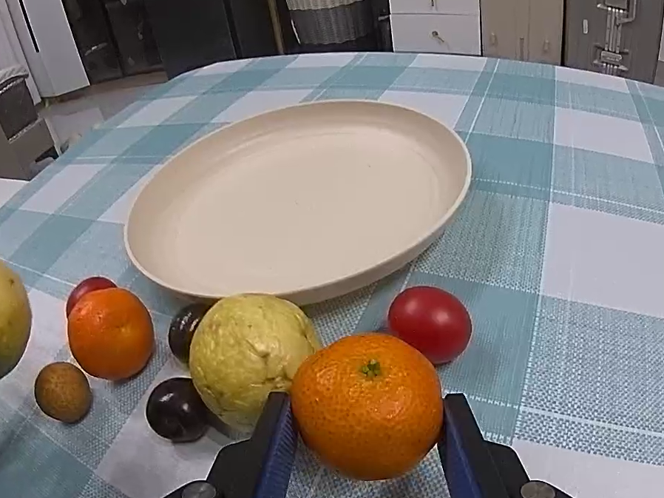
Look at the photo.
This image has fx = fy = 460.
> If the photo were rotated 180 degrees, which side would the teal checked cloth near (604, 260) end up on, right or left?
Left.
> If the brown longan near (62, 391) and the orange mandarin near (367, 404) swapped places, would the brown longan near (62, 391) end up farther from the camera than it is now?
No.
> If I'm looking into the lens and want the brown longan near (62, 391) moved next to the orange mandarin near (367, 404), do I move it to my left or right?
Left.
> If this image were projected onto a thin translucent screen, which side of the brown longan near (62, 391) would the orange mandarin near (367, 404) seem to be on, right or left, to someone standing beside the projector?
Right.
